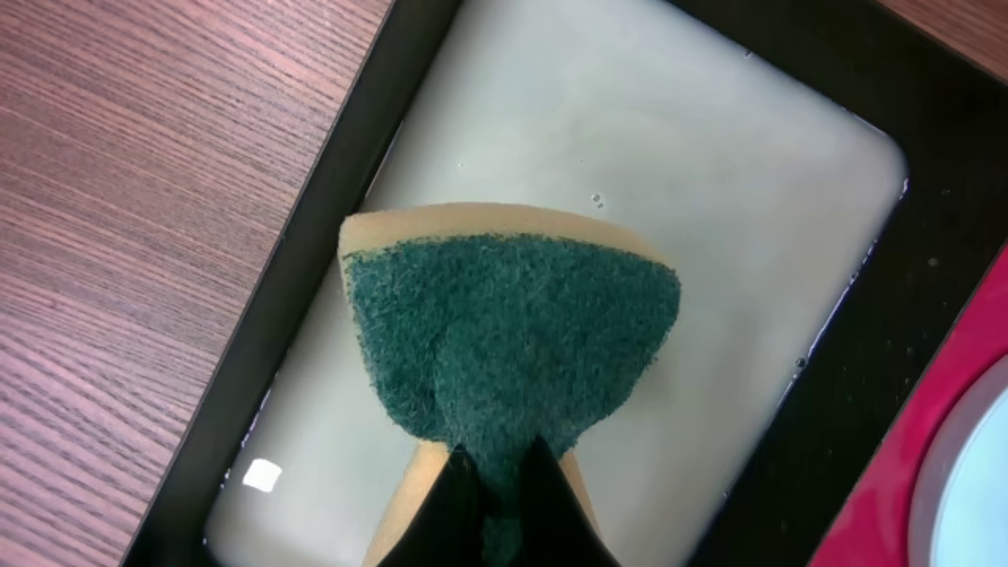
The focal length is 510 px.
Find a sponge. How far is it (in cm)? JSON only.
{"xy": [512, 298], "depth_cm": 8.5}
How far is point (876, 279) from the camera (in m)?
0.180
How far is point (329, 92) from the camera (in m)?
0.177
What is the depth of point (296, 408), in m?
0.185
